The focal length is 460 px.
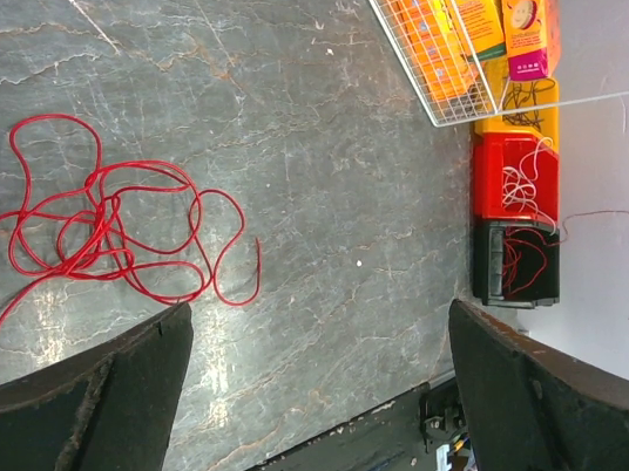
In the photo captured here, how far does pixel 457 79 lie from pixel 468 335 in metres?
0.464

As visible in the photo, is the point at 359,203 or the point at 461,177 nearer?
the point at 359,203

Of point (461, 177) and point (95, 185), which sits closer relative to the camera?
point (95, 185)

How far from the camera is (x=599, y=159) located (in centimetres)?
75.7

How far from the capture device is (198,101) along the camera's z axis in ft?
1.064

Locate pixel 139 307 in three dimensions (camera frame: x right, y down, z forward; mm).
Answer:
(-108, 45, 285)

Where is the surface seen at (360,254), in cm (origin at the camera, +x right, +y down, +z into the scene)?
(4.6, 1.9, 45.7)

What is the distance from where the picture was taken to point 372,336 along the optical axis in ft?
1.535

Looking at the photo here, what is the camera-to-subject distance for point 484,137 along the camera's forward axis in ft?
2.118

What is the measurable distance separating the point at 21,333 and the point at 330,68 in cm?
32.9

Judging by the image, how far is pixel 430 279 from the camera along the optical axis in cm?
56.0

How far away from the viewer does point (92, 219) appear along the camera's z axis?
0.878ft

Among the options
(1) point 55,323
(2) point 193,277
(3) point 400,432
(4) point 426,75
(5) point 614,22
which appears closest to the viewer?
(1) point 55,323

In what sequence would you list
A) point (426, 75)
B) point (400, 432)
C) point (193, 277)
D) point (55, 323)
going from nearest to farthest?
point (55, 323) → point (193, 277) → point (400, 432) → point (426, 75)

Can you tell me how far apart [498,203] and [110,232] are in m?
0.519

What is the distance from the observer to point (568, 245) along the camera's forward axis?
78.9cm

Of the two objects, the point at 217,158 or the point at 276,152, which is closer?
the point at 217,158

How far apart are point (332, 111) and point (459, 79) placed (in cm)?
18.2

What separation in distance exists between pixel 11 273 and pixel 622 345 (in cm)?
84.5

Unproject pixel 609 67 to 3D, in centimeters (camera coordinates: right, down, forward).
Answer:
(48.6, -27.7, 74.7)

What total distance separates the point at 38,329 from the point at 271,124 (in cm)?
22.2

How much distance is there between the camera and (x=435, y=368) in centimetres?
56.8

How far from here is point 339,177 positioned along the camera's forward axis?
43.7 cm
